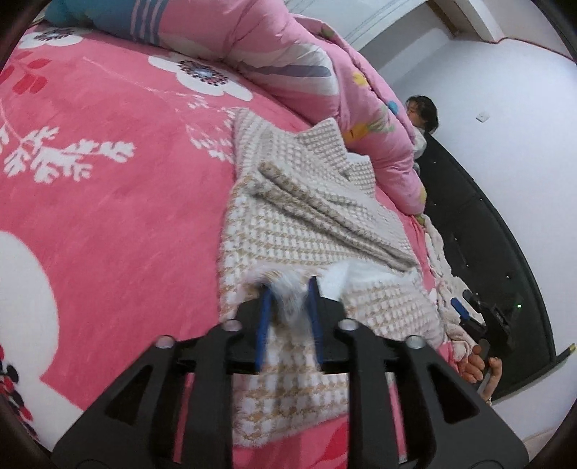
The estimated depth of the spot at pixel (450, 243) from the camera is 86 cm.
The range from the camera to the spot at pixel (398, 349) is 7 cm.
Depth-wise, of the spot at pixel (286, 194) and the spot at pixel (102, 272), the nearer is the spot at pixel (102, 272).
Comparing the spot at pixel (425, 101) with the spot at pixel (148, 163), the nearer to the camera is the spot at pixel (148, 163).
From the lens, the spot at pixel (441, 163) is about 110 cm away.
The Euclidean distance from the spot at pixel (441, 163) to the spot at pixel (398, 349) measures 145 cm.
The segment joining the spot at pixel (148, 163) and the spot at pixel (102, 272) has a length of 11 cm.
